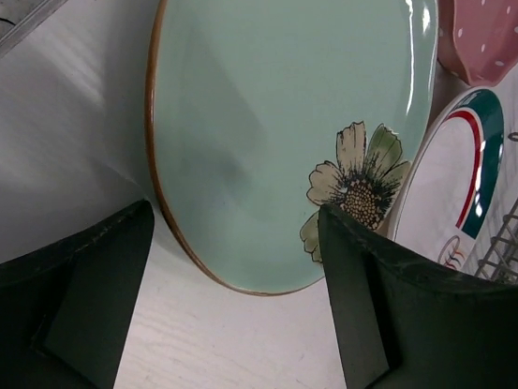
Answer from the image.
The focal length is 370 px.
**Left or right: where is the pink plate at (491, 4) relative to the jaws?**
Right!

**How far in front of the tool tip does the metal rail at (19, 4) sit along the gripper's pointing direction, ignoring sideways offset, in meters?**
I'd say 0.026 meters.

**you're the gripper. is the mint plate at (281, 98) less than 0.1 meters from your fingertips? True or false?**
true

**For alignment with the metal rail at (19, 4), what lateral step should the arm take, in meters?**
About 0.064 meters to the left.

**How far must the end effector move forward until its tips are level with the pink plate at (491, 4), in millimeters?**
208 millimeters.

